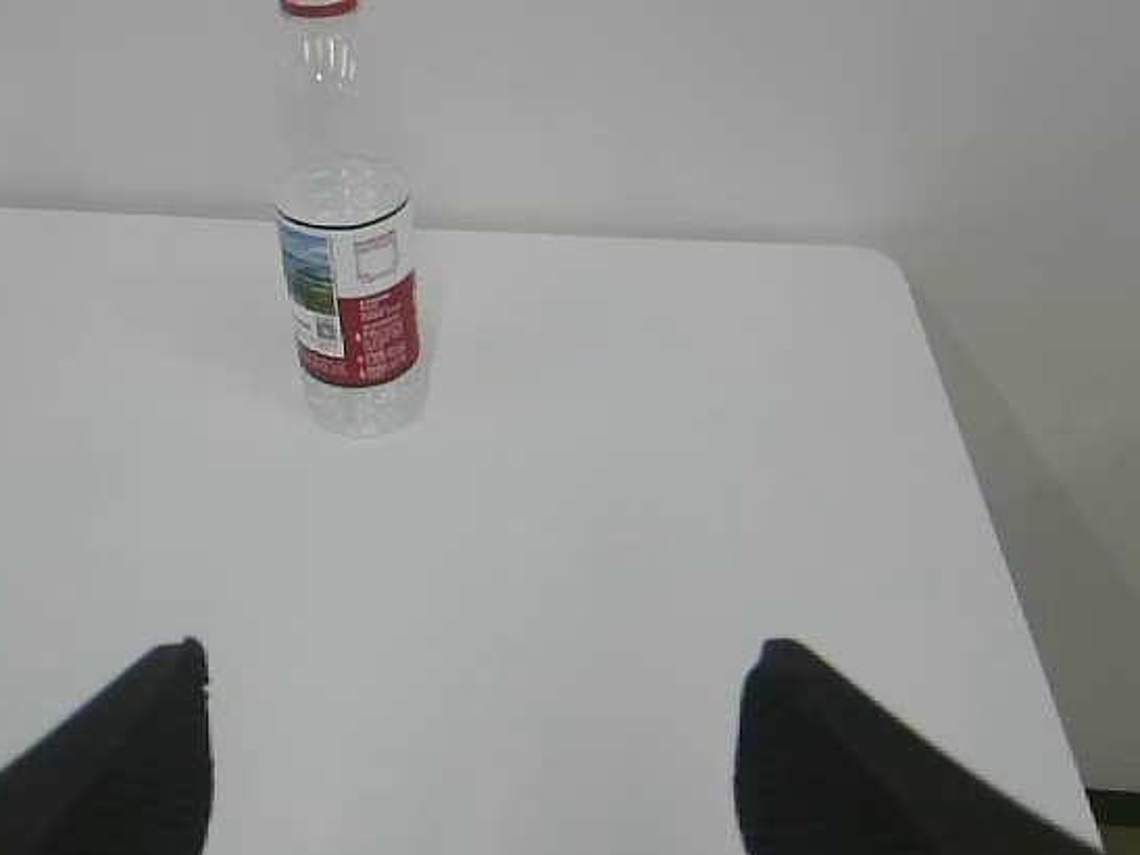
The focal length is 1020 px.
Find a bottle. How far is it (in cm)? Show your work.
Location: (342, 199)
Opposite edges: (277, 222), (412, 210)
Size in pixels = √((412 - 277)² + (222 - 210)²) = 136 px
Physical size ≈ 5.9 cm
Distance = focal length · physical size / size in pixels = 1020 · 5.9 / 136 = 44.2 cm
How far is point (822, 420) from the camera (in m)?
0.527
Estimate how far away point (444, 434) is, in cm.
51.8
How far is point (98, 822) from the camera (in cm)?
8.6
